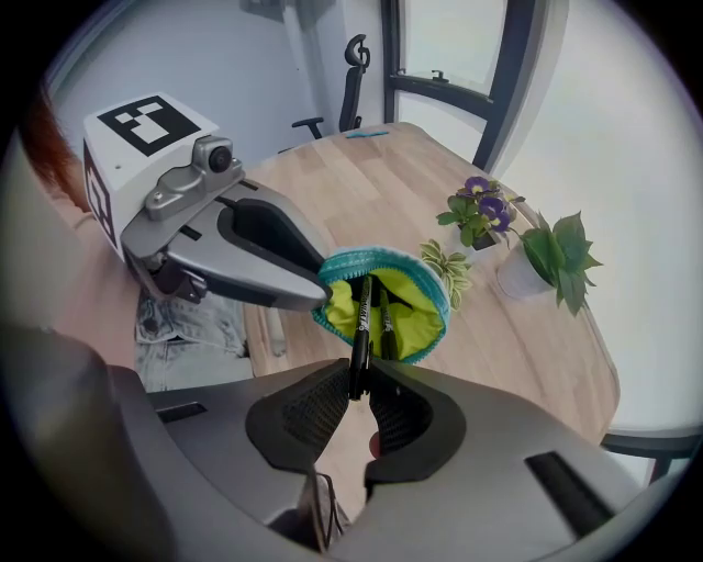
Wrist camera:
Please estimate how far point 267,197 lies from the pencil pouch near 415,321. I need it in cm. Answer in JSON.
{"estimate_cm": 14.7}
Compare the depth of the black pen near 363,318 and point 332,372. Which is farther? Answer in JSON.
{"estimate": "black pen near 363,318"}
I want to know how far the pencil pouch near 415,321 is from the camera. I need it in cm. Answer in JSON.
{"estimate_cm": 11.6}
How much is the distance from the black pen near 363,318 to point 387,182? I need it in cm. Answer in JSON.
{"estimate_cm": 41.2}
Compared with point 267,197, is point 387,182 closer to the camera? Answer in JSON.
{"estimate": false}
